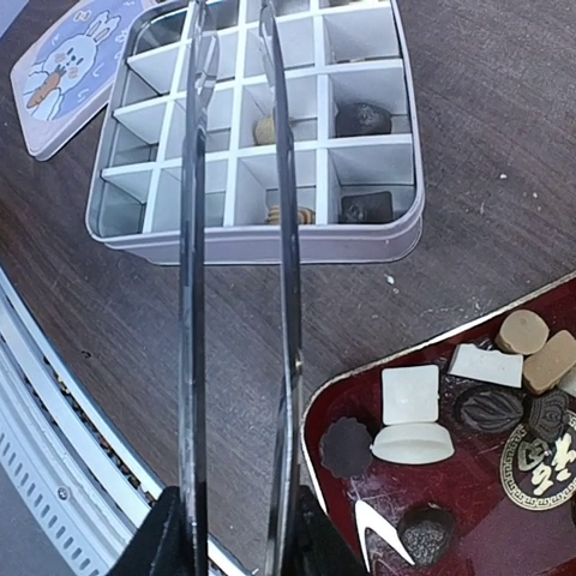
To drag the chocolate at <490, 411> away from the centre of the photo, which way should it be pulled, right or left?
right
Which direction, left or right, would you tug the chocolate at <490, 411> to get it farther from the middle of the image?
right
